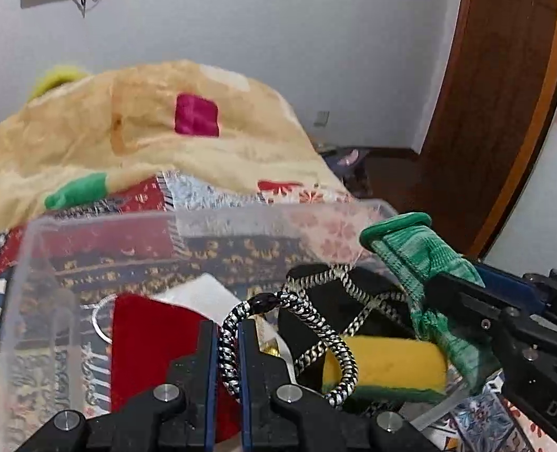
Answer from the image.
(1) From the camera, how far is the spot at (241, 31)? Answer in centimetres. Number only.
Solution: 123.0
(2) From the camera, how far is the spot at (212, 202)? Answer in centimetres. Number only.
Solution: 36.3
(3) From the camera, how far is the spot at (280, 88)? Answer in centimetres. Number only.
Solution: 148.9
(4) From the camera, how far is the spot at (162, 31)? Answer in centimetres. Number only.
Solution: 108.2
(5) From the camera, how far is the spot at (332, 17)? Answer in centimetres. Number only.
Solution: 134.8
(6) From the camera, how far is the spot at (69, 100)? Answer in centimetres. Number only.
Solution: 46.6
